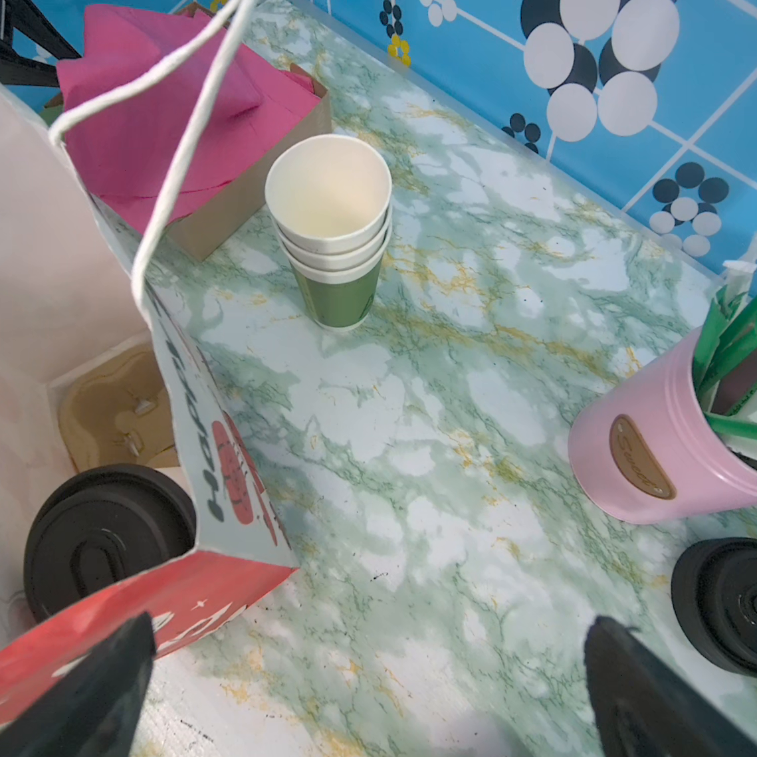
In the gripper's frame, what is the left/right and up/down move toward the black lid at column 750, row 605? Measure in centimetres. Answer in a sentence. The alignment correction needed for the black lid at column 750, row 605 in the gripper's own frame is 27.6 centimeters right and 18.0 centimeters down.
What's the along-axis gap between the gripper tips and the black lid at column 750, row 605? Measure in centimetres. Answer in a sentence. In the gripper's forward direction, the gap from the tips to the black lid at column 750, row 605 measures 15.8 centimeters.
